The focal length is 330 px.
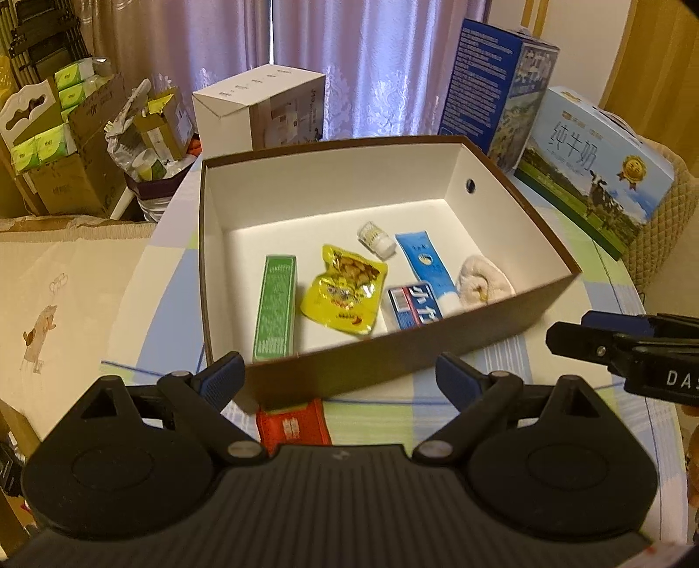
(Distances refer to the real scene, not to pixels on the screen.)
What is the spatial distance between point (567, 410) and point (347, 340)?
10.67 inches

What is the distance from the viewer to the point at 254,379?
0.677 feet

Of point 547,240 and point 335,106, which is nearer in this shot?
point 547,240

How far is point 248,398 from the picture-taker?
23.5 cm

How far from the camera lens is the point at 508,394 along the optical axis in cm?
8.0

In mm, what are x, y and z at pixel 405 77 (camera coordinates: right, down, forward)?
(267, -842, 1173)

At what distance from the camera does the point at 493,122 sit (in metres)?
0.381

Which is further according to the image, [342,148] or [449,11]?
[449,11]

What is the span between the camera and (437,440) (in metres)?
0.063

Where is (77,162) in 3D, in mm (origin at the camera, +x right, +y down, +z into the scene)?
(-776, -336, 669)

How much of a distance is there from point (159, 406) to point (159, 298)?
31.1 cm

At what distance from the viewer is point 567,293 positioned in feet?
1.292

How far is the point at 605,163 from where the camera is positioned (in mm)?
389

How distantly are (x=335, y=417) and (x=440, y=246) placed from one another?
0.852ft

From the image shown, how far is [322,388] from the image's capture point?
0.862ft

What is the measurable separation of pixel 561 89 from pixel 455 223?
1.154 ft

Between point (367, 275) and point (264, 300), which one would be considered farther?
point (367, 275)

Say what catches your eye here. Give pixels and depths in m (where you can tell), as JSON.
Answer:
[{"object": "brown box", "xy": [393, 363], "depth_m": 0.265}, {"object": "tablecloth", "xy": [568, 363]}]
